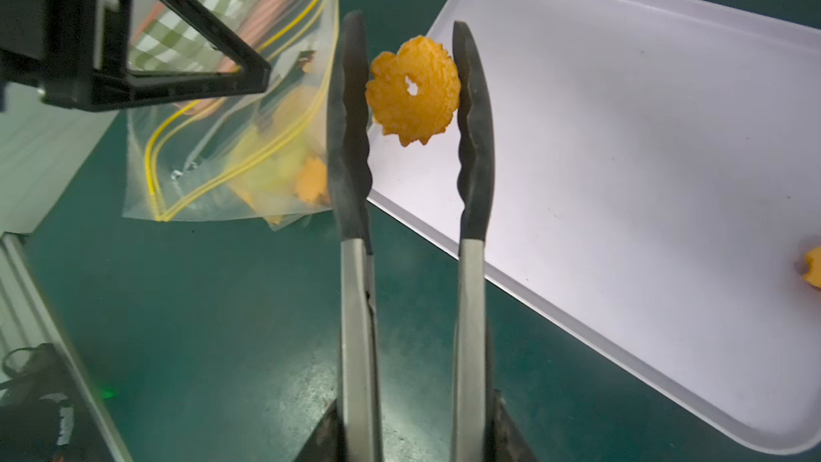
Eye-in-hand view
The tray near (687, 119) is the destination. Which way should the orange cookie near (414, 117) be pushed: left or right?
Right.
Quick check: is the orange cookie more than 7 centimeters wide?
No.
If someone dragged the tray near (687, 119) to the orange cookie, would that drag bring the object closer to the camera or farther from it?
Closer.
